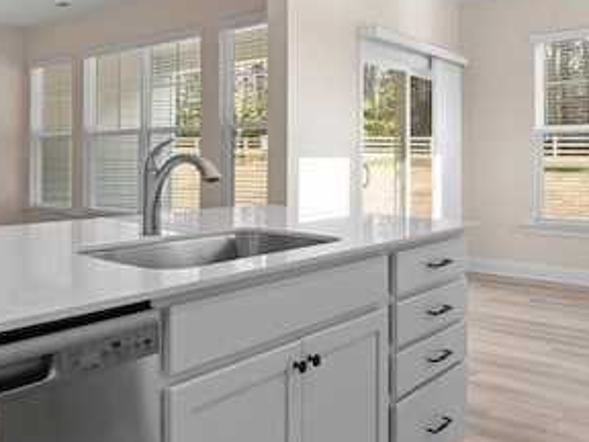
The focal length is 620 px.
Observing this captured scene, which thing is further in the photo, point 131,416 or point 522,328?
point 522,328

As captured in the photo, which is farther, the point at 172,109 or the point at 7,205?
the point at 7,205

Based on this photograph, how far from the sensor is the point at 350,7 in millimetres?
4525

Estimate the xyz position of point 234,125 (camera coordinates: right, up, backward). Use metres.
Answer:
(-0.52, 0.80, -5.09)

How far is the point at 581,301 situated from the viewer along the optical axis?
205 inches

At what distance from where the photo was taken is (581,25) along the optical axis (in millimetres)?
5667

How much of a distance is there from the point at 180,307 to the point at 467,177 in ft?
18.1

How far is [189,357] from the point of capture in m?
1.28

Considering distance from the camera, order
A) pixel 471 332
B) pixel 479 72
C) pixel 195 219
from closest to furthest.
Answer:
pixel 195 219 → pixel 471 332 → pixel 479 72

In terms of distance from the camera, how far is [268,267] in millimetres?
1426

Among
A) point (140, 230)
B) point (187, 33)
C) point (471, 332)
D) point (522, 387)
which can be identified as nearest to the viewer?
point (140, 230)

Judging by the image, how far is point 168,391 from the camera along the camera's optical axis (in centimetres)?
124

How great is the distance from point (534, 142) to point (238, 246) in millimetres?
4583

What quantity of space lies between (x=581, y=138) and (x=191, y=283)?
5388 mm

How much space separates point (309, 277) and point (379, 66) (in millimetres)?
3656

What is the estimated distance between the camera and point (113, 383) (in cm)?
112

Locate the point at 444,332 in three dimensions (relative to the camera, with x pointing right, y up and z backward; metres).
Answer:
(0.50, -0.37, -2.29)

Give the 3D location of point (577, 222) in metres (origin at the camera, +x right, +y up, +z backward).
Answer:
(2.42, 0.03, -5.87)

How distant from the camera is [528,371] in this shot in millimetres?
3529

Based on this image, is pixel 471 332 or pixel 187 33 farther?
pixel 187 33

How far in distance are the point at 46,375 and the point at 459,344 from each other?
170 cm

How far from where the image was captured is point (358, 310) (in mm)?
1804

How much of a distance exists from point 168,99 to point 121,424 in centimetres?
480
